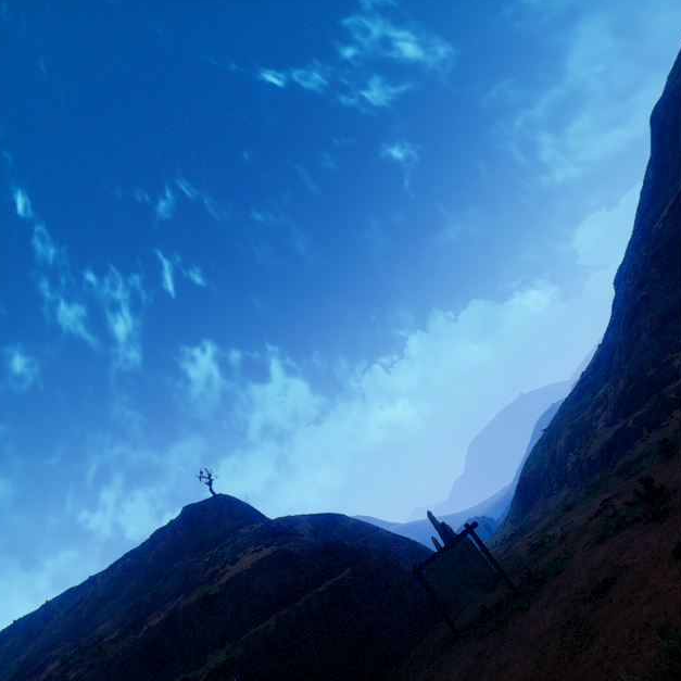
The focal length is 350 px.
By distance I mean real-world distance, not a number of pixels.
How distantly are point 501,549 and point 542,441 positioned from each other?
23018 millimetres

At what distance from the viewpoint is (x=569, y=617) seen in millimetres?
6583

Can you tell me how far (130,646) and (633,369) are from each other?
114ft

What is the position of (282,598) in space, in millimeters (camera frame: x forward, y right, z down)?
(16200, -2715, 12121)

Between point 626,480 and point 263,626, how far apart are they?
17131mm

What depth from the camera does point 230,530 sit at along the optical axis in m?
34.6

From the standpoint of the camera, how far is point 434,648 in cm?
1134

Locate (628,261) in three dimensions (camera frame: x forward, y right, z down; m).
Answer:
(38.45, 31.61, -8.69)

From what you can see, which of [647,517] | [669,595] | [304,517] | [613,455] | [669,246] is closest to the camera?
[669,595]

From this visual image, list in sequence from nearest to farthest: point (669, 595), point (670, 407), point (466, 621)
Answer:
point (669, 595)
point (466, 621)
point (670, 407)

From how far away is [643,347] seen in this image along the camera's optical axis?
972 inches

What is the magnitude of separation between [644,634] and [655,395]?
21776 millimetres

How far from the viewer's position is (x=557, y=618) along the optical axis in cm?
692

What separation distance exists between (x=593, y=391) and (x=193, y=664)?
44.2 metres

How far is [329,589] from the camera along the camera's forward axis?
600 inches

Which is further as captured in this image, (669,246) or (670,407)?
(669,246)

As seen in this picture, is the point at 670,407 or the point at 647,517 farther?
the point at 670,407

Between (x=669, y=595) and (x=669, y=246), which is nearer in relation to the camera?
(x=669, y=595)

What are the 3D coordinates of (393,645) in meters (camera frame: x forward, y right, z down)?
(13.18, 2.01, 11.63)

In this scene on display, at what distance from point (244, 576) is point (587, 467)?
24418mm

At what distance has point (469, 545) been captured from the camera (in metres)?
11.2

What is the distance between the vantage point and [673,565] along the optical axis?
18.0ft

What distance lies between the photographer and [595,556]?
887 centimetres
